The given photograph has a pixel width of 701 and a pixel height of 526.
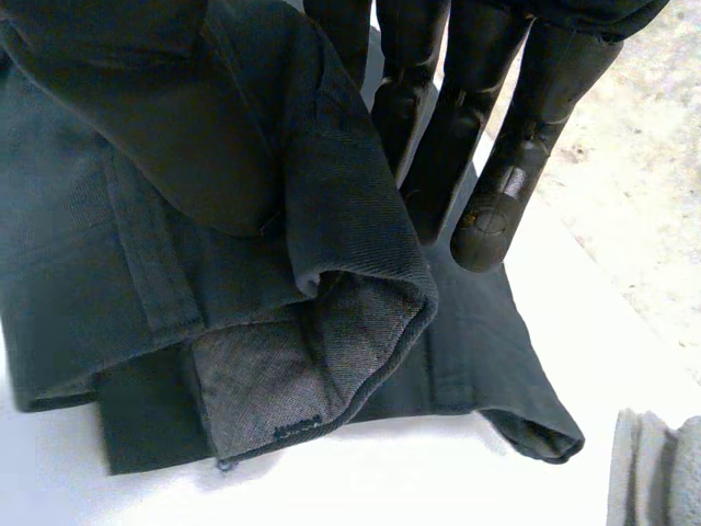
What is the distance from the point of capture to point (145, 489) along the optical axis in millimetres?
140

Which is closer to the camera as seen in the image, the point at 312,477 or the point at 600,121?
the point at 312,477

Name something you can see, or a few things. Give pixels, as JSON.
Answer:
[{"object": "cloth", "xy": [318, 296]}]

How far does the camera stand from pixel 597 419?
342mm

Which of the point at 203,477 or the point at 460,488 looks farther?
the point at 460,488

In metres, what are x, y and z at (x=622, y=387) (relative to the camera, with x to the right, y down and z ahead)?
(0.264, 0.122, 0.409)

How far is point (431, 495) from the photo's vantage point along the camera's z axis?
20.4 centimetres

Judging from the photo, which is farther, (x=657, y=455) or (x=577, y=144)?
(x=577, y=144)

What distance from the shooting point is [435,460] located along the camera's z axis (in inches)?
8.57

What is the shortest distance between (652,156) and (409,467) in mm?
528

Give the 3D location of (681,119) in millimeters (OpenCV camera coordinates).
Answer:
(396, -165, 505)

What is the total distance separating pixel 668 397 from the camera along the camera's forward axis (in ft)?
1.540

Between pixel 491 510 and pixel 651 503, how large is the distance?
16.1 cm

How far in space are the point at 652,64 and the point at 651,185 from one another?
0.144 m

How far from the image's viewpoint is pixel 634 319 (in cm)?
56.1

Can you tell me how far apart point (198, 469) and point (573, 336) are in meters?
0.369

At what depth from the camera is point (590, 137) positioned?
0.563 meters

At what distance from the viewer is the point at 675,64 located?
496mm
